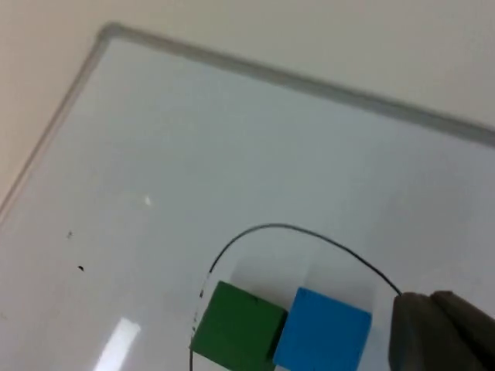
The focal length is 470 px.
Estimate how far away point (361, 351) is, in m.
0.296
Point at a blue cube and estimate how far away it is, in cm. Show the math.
Position in the image: (326, 331)
Opposite edges: (284, 324), (362, 351)
Apparent size = sqrt((362 - 284)^2 + (351 - 324)^2) = 83 px
Physical size ≈ 5.0 cm
Distance from the camera = focal length * physical size / apparent size = 470 * 5.0 / 83 = 28.3 cm
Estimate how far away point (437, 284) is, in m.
0.350
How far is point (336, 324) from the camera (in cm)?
30.2
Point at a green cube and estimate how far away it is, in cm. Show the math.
Position in the image: (237, 334)
Opposite edges: (203, 315), (275, 347)
Apparent size = sqrt((275 - 203)^2 + (347 - 315)^2) = 79 px
Physical size ≈ 5.4 cm
Distance from the camera = focal length * physical size / apparent size = 470 * 5.4 / 79 = 32.1 cm
